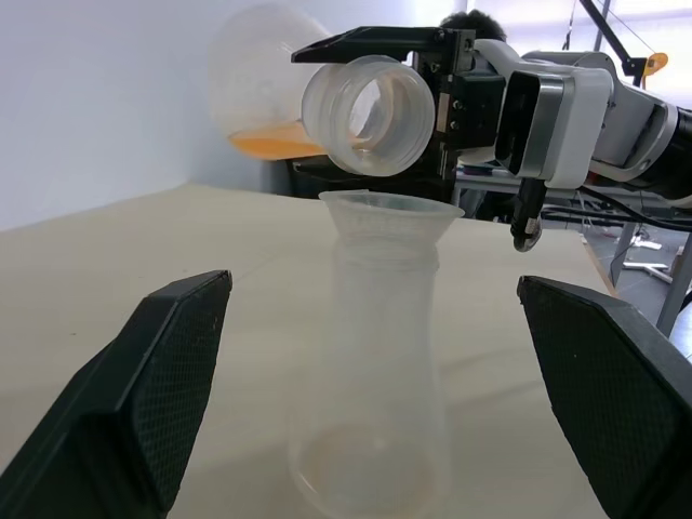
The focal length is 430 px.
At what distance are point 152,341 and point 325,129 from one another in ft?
0.475

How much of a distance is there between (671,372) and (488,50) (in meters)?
0.176

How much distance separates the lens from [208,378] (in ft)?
0.279

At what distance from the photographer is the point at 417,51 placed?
18.7 centimetres

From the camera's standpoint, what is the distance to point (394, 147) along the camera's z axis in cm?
19.3

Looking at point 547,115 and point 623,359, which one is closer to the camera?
point 623,359

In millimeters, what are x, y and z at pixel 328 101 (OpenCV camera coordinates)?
(-7, -67, 179)

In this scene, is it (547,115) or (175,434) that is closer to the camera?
(175,434)

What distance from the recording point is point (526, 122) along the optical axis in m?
0.182

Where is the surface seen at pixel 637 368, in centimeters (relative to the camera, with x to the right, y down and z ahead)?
(4.4, 1.6, 6.4)

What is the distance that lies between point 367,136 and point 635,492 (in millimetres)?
164

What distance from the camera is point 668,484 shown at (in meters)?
0.059

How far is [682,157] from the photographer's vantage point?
0.877 ft

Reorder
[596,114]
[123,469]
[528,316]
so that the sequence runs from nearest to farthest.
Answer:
[123,469] < [528,316] < [596,114]

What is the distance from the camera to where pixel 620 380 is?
67 millimetres

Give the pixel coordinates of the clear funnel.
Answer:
[390, 216]

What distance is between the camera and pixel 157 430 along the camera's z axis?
6.4cm
